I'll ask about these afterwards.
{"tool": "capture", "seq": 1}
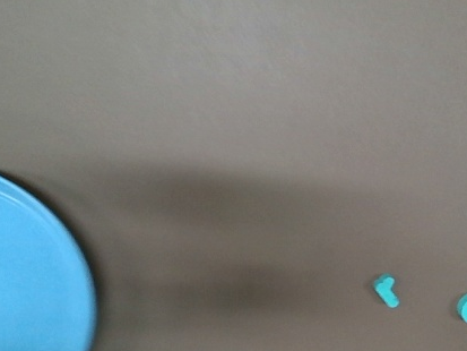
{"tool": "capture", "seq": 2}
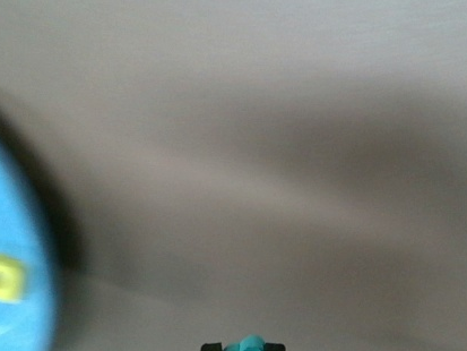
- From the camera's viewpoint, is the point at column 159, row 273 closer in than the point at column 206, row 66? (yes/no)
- no
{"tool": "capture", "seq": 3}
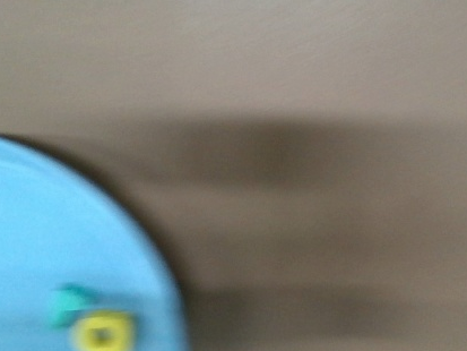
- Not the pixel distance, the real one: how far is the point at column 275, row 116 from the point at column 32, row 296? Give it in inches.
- As the crow flies, the point at column 275, row 116 to the point at column 32, row 296 is 6 inches.
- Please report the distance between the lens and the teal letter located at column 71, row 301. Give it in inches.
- In this image, the depth of the teal letter located at column 71, row 301 is roughly 9 inches.
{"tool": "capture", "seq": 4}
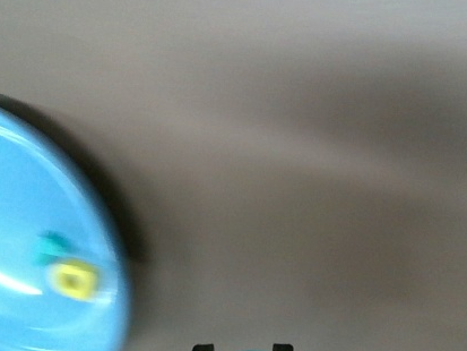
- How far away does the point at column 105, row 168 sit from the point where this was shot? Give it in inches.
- The range from the camera to the point at column 105, row 168 is 10 inches.
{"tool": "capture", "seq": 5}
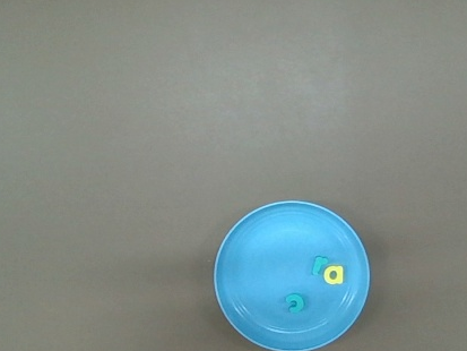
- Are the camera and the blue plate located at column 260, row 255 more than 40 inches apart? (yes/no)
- no
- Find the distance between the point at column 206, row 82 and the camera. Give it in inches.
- The depth at the point at column 206, row 82 is 23 inches.
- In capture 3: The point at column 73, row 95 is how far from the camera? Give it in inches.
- The z-distance from the camera to the point at column 73, row 95 is 8 inches.
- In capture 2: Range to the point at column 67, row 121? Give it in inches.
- Measured from the camera, the point at column 67, row 121 is 8 inches away.
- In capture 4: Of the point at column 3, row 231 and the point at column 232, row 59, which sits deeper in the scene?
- Out of the point at column 3, row 231 and the point at column 232, row 59, the one further from the camera is the point at column 3, row 231.
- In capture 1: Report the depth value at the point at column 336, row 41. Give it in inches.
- The estimated depth of the point at column 336, row 41 from the camera is 12 inches.
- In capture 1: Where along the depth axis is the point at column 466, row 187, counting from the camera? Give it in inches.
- The point at column 466, row 187 is at a depth of 13 inches.
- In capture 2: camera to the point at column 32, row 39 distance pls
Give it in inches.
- The depth at the point at column 32, row 39 is 8 inches.
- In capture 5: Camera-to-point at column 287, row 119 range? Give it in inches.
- From where the picture was taken, the point at column 287, row 119 is about 22 inches away.
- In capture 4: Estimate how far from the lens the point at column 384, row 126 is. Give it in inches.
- The photo places the point at column 384, row 126 at a depth of 7 inches.
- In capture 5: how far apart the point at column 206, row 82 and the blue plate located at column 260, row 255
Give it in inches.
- The blue plate located at column 260, row 255 lies at a distance from the point at column 206, row 82 of about 9 inches.
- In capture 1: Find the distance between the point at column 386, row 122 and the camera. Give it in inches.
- The point at column 386, row 122 lies at roughly 13 inches from the camera.
